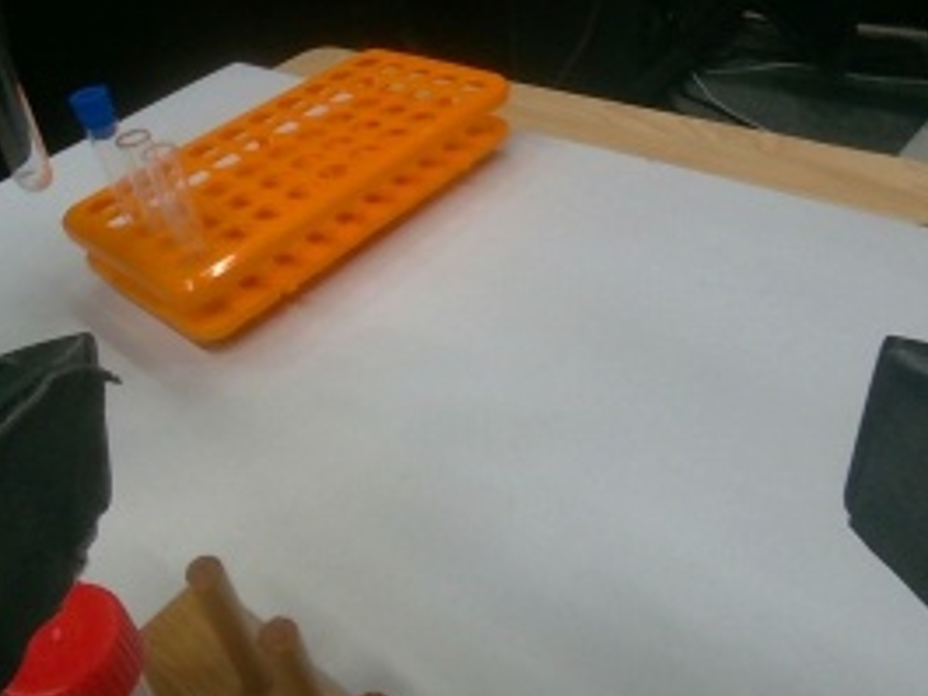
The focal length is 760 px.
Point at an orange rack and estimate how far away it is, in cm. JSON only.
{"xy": [320, 169], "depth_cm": 39.8}
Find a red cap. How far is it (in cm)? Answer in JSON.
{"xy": [75, 680], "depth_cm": 16.7}
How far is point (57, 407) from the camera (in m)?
0.076
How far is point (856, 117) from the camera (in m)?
1.627
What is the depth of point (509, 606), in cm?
24.9
